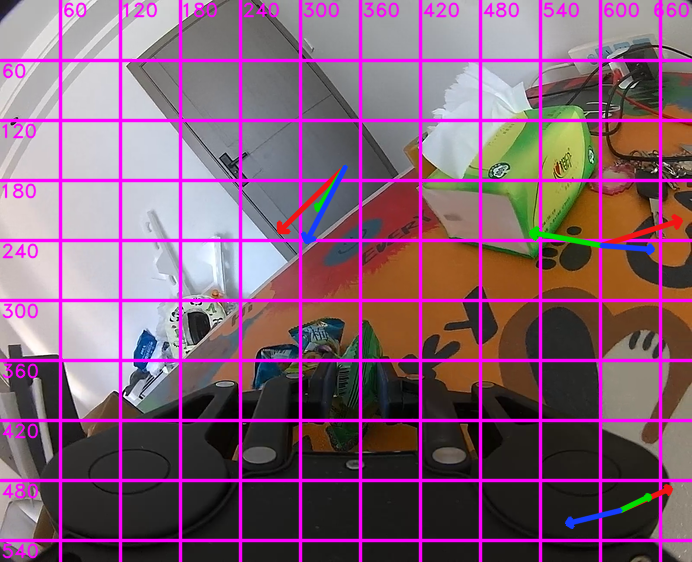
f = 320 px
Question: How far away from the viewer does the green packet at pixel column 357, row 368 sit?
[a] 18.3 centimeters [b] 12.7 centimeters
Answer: b

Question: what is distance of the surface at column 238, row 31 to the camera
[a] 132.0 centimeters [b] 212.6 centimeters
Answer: a

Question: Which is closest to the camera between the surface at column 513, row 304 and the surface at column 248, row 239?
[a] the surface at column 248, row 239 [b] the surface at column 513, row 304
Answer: b

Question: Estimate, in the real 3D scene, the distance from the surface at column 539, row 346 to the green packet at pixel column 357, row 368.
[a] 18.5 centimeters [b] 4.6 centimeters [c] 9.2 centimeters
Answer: c

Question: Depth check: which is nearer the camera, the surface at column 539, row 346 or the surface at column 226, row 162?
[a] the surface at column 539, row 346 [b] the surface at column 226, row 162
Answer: a

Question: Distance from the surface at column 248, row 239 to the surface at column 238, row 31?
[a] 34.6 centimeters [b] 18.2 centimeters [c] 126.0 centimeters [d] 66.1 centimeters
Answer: c

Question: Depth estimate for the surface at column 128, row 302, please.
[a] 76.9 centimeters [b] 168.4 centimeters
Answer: b

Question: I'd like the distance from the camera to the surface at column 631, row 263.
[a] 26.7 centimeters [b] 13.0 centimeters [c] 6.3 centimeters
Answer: b

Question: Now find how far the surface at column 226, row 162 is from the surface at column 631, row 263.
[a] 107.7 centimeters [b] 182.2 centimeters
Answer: b

